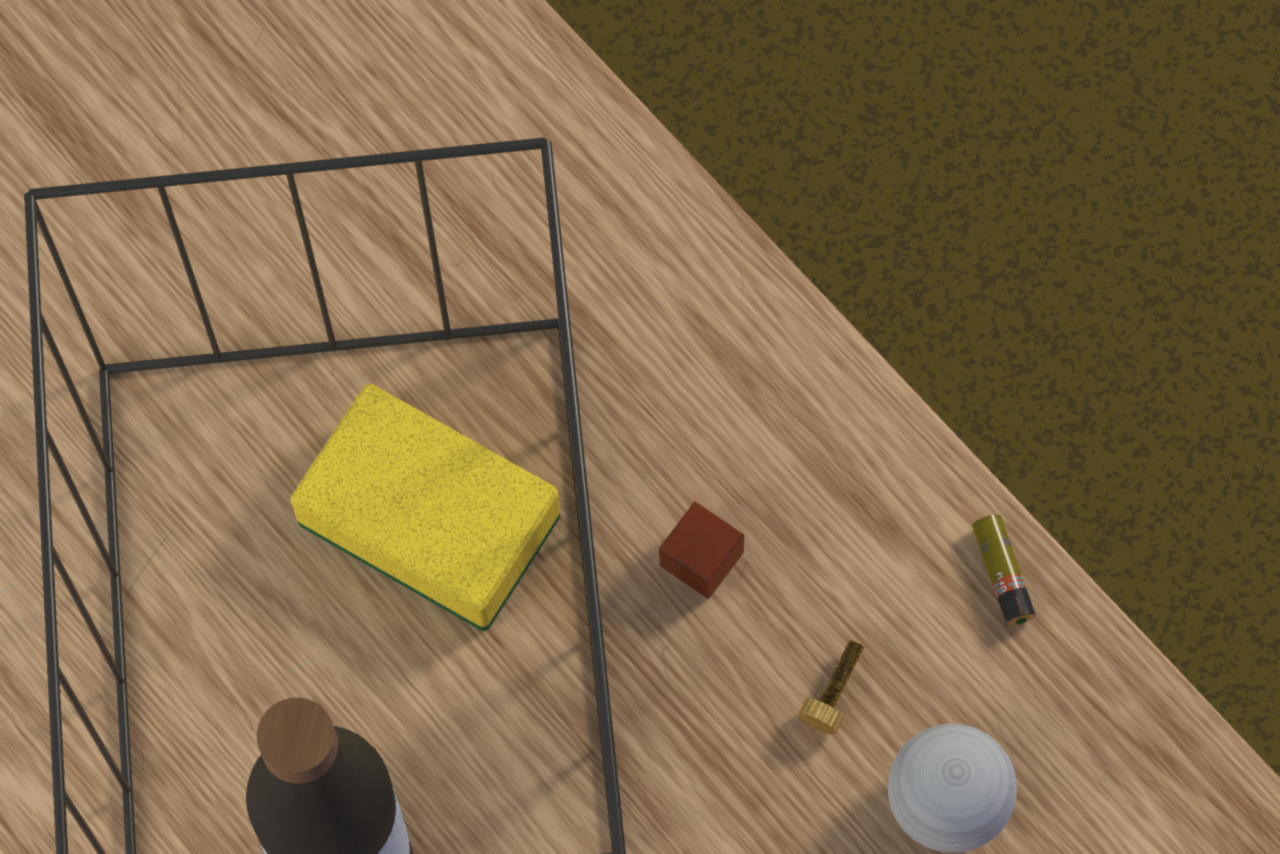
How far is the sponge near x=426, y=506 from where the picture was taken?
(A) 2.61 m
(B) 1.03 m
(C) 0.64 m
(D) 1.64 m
(D)

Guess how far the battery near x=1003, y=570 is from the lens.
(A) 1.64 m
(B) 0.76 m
(A)

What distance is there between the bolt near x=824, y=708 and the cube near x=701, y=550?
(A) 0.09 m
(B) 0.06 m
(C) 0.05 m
(A)

